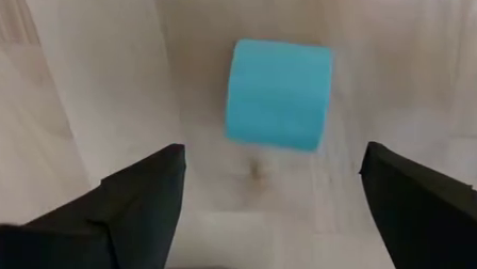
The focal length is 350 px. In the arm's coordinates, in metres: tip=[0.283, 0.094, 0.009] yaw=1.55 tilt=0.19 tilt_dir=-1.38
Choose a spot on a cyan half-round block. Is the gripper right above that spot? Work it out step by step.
Cyan half-round block: at (280, 73)
Spot straight below the gripper: (280, 156)
Offset right in the picture ≈ -0.001 m
Offset up in the picture ≈ 0.027 m
Picture right, in the arm's axes = (cos(yaw), sin(yaw)) = (cos(1.55), sin(1.55)) = (0.021, 1.000)
Picture up, in the arm's axes = (-sin(yaw), cos(yaw)) = (-1.000, 0.021)
Move = offset right × picture right + offset up × picture up = -0.001 × (0.021, 1.000) + 0.027 × (-1.000, 0.021) = (-0.027, 0.000) m
Target = tip + move = (0.283, 0.094) + (-0.027, 0.000) = (0.256, 0.094) m
Distance to move = √((-0.027)² + 0.000²) = 0.027 m
Lined up (within 0.02 m)? 0.027 ≥ 0.02, so no
